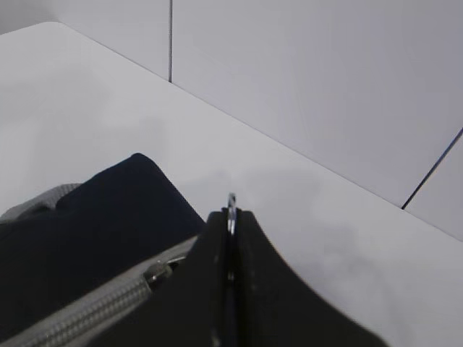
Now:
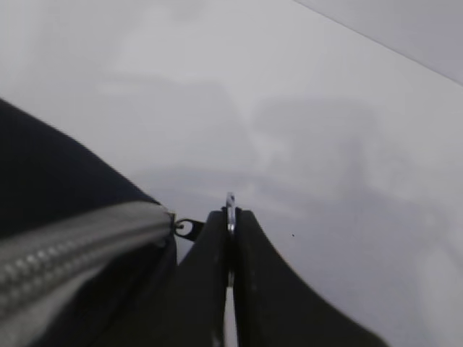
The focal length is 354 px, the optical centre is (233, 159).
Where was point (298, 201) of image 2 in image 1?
hidden
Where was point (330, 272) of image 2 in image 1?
hidden
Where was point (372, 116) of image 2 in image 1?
[323, 222]
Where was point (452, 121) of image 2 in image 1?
[375, 225]
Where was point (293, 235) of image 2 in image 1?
hidden
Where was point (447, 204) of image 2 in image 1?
[374, 284]
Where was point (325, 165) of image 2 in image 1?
[294, 259]
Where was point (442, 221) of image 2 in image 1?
[371, 295]
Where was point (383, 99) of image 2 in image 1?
[330, 210]
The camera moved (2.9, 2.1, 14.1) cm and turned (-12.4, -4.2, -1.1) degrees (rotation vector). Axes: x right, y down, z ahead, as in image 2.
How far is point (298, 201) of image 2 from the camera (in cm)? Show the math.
Match in image 1: hidden, so can't triangulate
Depth by eye ≈ 24.3 cm
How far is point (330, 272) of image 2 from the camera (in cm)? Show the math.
Match in image 1: hidden, so can't triangulate
Depth by eye ≈ 21.7 cm
